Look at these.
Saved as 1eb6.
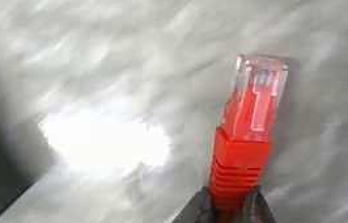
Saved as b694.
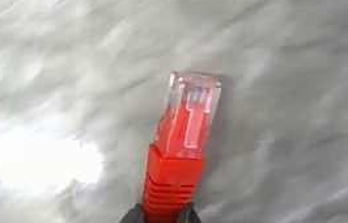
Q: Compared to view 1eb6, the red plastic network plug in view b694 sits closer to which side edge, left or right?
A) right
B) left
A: B
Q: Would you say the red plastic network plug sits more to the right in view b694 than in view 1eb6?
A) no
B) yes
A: A
